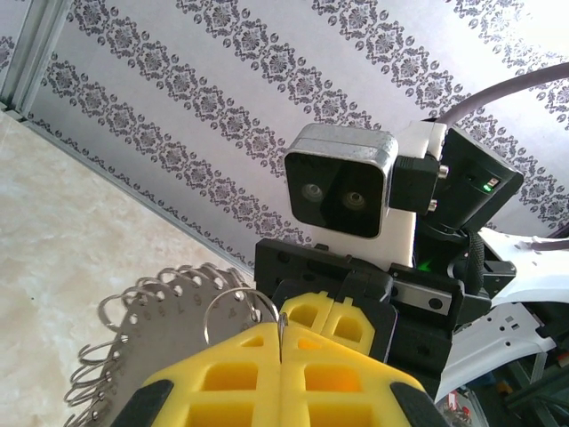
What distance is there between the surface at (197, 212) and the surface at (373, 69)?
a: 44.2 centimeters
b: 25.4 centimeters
a
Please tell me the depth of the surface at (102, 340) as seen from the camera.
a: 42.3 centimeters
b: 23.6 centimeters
a
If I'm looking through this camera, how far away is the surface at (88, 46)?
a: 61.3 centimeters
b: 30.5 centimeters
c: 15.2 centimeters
a
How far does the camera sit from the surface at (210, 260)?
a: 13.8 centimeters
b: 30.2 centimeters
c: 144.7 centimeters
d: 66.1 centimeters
d
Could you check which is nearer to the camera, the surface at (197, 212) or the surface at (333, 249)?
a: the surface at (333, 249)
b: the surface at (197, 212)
a
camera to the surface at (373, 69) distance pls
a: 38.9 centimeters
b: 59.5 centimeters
b
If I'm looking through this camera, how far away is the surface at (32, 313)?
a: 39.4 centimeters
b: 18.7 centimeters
a
